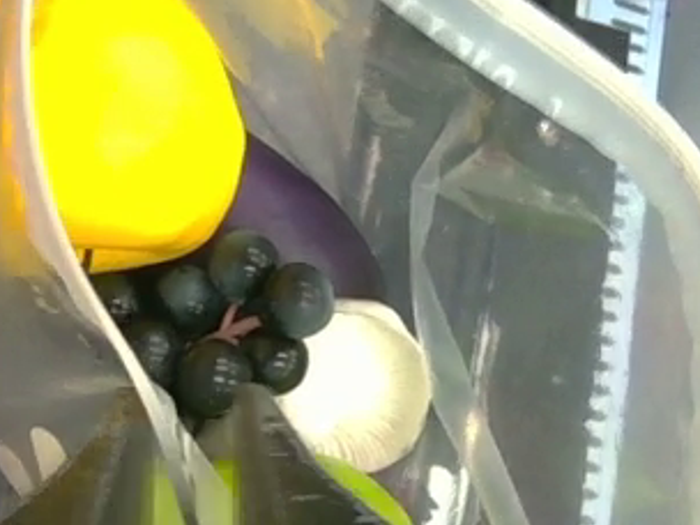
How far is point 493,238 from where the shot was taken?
437 millimetres

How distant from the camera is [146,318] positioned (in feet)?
0.781

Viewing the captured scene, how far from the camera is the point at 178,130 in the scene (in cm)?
21.8

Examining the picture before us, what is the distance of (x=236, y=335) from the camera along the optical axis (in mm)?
244

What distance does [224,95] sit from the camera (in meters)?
0.230

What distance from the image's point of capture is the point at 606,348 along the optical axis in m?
0.441

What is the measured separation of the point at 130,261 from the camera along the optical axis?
0.757 feet

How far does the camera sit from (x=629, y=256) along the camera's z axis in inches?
17.94
